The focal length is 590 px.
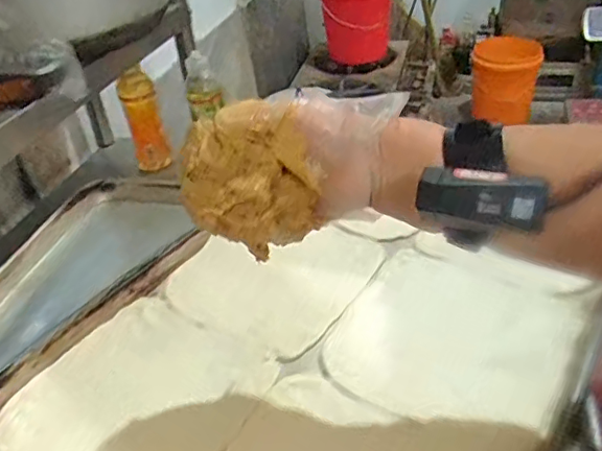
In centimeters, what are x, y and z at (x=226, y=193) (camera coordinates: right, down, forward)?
(-4.8, -2.0, 37.4)

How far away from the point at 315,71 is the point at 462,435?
2.36 m

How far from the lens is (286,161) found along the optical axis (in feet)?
1.27

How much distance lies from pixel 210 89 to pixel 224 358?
2.197ft

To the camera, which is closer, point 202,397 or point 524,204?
point 524,204

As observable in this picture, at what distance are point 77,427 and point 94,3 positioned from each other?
567 mm

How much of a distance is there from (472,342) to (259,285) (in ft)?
0.69

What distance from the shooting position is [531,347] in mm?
496

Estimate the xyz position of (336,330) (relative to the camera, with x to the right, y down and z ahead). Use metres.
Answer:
(0.031, 0.094, 0.521)

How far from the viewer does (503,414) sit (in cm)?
44.2

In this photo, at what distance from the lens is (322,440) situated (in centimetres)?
43.7

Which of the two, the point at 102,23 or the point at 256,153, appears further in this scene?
the point at 102,23

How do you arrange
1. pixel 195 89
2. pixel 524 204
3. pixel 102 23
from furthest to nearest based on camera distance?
pixel 195 89 > pixel 102 23 > pixel 524 204

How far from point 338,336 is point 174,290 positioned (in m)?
0.18

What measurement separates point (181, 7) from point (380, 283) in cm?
72.3

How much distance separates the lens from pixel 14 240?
42.83 inches

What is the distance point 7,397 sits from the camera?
0.50m

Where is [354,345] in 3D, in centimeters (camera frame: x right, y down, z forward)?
(4.7, 10.4, 50.9)

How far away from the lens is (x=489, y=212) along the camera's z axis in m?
0.33

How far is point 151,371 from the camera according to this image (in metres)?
0.50

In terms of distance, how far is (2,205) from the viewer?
1.07 metres

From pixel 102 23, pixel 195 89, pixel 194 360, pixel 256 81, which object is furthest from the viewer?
pixel 256 81

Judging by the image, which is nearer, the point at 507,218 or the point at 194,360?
the point at 507,218
